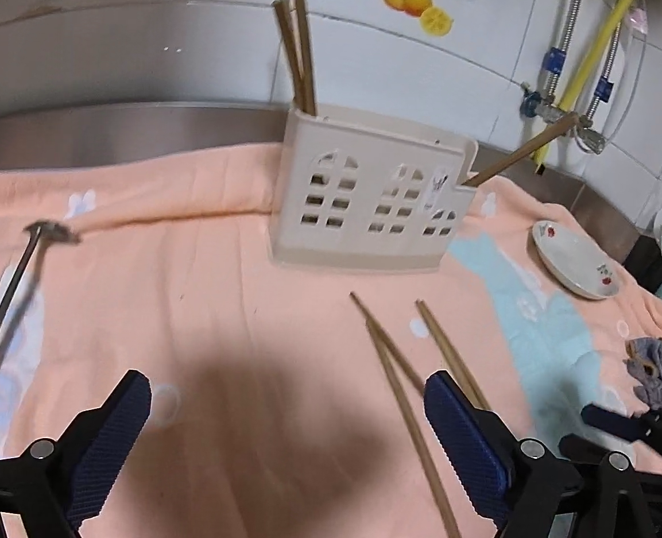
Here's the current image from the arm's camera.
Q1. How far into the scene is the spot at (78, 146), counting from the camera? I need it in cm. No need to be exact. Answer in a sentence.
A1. The distance from the camera to the spot at (78, 146) is 28 centimeters.

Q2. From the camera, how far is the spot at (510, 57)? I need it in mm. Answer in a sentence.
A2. Along the camera's viewing axis, the spot at (510, 57) is 384 millimeters out.

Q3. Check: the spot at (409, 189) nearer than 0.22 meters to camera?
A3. No

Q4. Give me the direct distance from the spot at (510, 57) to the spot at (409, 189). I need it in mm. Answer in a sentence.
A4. The segment joining the spot at (510, 57) and the spot at (409, 189) has a length of 310 millimeters.

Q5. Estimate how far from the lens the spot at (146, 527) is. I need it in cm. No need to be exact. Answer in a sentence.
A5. The estimated depth of the spot at (146, 527) from the camera is 13 centimeters.

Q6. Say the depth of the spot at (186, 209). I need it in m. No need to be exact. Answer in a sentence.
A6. Seen from the camera, the spot at (186, 209) lies at a depth of 0.33 meters.

